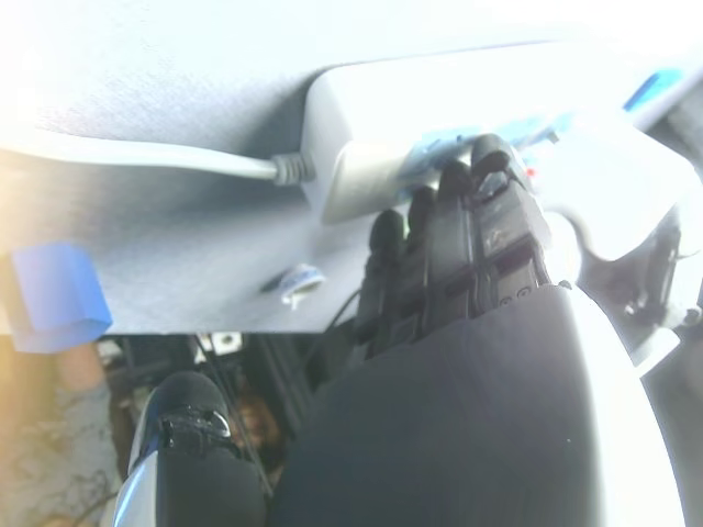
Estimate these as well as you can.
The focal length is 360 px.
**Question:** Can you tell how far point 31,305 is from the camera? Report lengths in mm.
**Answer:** About 137 millimetres.

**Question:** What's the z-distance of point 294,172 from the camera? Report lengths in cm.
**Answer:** The depth is 14.8 centimetres.

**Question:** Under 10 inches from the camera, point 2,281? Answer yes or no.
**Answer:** yes

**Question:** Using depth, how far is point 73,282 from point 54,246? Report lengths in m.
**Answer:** Just about 0.017 metres.

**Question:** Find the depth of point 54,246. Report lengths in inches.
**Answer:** Looks like 5.8 inches.

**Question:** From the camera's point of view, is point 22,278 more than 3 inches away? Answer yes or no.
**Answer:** yes

